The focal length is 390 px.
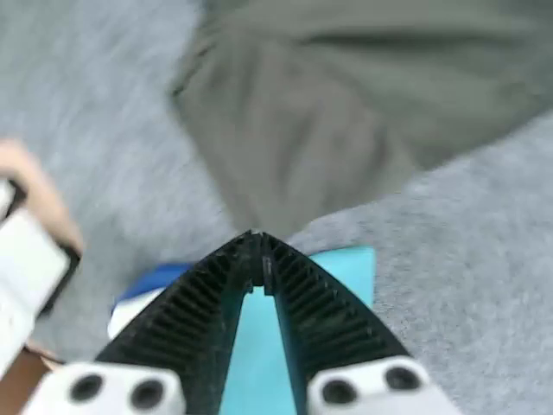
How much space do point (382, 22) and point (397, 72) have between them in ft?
0.088

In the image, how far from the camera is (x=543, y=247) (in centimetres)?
27.1

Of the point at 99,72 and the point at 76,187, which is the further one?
the point at 76,187

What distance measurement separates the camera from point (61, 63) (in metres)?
0.202

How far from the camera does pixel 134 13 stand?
0.193m

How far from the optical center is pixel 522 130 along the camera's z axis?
0.757ft

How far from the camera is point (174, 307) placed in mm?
98

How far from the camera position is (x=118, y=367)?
0.260 ft

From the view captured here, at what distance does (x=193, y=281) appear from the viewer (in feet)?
0.361

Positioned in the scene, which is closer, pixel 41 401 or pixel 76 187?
pixel 41 401

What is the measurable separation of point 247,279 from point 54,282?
17.5cm

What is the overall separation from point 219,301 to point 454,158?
0.189 m

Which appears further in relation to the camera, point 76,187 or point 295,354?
point 76,187

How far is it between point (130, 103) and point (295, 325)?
0.166 metres

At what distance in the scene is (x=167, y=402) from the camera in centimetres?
7.2

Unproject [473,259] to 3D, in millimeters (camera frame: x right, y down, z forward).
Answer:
(139, 40, 271)

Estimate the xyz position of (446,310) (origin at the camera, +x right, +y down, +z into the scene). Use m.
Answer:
(0.129, 0.081, 0.291)

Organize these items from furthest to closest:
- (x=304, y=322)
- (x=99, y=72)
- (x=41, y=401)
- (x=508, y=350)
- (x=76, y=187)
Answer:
(x=508, y=350) → (x=76, y=187) → (x=99, y=72) → (x=304, y=322) → (x=41, y=401)

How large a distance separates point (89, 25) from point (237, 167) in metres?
0.103

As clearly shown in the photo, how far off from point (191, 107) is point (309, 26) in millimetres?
75

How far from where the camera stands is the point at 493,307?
293 mm

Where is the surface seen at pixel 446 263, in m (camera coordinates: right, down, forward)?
(0.120, 0.042, 0.271)

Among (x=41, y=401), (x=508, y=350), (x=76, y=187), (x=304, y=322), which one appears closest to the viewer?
(x=41, y=401)
